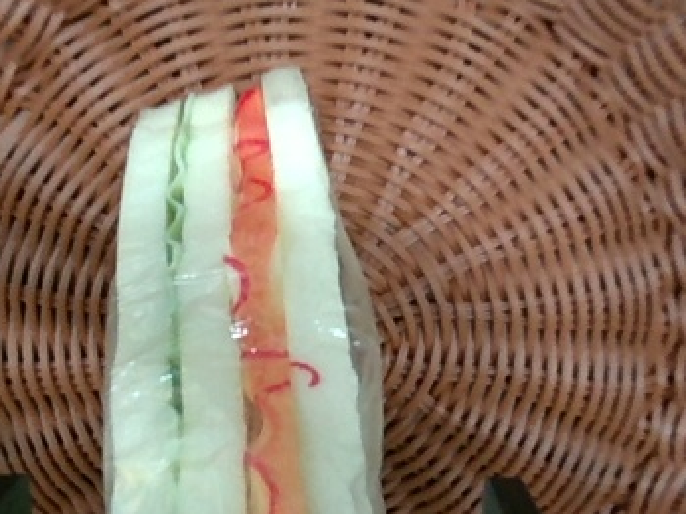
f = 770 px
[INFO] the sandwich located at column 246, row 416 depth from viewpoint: 0.14 m
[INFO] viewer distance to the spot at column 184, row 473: 0.14 m
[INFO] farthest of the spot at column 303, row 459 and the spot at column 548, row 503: The spot at column 548, row 503
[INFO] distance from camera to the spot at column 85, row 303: 0.23 m
